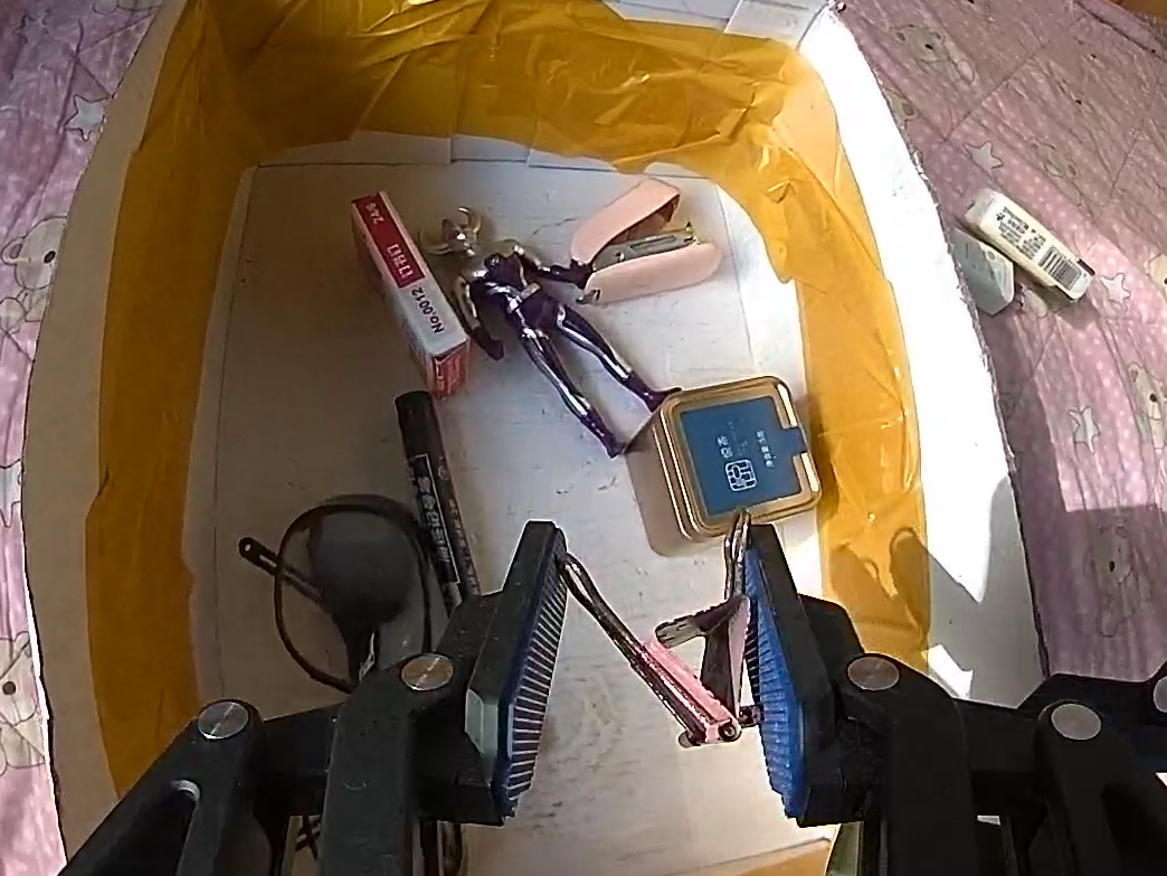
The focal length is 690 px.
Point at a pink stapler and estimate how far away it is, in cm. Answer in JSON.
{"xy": [626, 250], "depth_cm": 27.0}
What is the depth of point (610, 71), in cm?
24.7
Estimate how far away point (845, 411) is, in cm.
22.8
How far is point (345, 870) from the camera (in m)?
0.046
